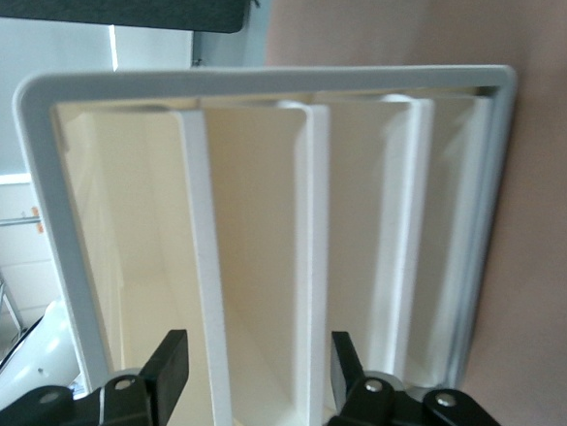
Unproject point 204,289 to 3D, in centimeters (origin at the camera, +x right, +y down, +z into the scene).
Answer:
(-4.3, 4.2, 20.5)

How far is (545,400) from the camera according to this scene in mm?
269

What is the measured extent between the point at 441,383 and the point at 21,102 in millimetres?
372

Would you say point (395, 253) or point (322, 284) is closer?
point (322, 284)

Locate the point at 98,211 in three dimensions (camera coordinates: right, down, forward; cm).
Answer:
(-13.2, -0.1, 26.7)

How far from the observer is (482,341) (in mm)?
314

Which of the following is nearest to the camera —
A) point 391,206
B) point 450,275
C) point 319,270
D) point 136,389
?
point 136,389

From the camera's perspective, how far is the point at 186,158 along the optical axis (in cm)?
18.1

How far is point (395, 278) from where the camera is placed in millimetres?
267

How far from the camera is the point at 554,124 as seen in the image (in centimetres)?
24.5

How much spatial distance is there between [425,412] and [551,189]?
215mm

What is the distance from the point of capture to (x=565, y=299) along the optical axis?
250 mm

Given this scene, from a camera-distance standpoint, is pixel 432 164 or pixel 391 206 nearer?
pixel 391 206

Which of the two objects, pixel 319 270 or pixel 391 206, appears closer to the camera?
pixel 319 270

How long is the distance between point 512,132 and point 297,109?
171mm

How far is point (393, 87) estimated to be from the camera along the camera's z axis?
217 mm

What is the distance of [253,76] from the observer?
18.2cm

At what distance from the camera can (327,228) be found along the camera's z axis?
0.741ft

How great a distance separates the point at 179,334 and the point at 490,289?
258 mm

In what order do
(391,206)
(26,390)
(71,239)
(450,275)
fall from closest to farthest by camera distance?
1. (71,239)
2. (391,206)
3. (450,275)
4. (26,390)

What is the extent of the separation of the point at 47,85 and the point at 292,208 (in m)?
0.140

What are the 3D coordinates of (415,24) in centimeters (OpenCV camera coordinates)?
(12.0, -17.1, 34.3)

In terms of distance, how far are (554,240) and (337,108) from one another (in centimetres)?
17.2
